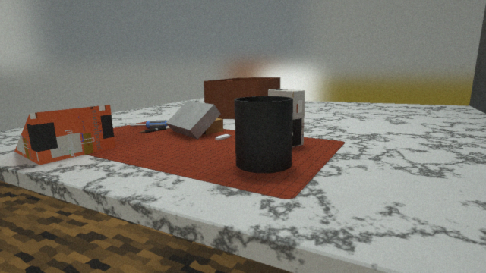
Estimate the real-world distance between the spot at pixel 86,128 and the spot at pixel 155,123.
227 mm
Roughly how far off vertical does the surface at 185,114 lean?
52°
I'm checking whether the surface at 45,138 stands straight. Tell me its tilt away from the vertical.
0°
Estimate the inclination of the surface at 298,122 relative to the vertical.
0°
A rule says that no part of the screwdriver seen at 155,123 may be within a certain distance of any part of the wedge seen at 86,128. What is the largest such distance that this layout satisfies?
118 mm
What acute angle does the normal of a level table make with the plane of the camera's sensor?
13°
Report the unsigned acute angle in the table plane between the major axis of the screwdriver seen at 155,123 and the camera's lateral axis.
5°
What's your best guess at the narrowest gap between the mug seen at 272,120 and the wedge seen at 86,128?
262 mm
